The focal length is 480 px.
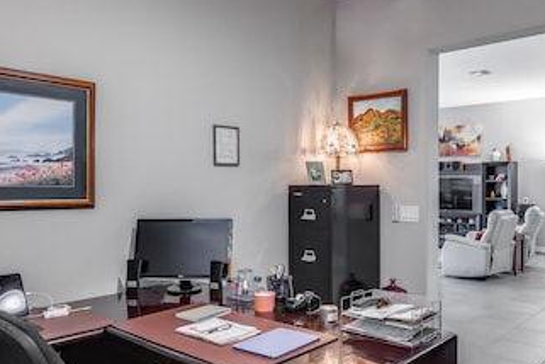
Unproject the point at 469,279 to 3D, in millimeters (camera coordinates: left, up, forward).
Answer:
(-2760, -1363, 6452)

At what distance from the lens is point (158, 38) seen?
313 centimetres

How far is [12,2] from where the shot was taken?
2.56m

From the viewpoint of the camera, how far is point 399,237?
3.88 metres

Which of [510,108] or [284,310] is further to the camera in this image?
[510,108]

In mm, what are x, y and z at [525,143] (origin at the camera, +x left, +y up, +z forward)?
(-4889, 731, 8853)

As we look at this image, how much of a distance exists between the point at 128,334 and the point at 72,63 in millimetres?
1519

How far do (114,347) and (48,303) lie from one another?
0.41 meters

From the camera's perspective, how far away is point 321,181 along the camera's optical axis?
409 centimetres

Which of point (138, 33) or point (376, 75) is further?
point (376, 75)

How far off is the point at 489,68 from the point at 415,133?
3.61m

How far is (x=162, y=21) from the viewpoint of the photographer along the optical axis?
124 inches

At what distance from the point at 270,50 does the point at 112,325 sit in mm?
2394

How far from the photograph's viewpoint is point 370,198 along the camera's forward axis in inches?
156

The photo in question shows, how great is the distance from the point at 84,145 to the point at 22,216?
1.57 ft

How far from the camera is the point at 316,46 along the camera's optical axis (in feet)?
13.8

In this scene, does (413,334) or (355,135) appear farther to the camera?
(355,135)

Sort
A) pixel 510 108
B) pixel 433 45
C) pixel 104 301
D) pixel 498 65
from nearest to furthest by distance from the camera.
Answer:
pixel 104 301, pixel 433 45, pixel 498 65, pixel 510 108

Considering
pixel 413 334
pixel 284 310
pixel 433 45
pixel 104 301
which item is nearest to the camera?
pixel 413 334

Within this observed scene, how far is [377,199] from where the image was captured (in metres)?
4.00

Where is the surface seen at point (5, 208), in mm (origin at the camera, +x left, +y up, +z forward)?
(1286, -133, 2521)

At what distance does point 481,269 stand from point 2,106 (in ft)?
18.9

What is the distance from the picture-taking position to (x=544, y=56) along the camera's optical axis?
591cm
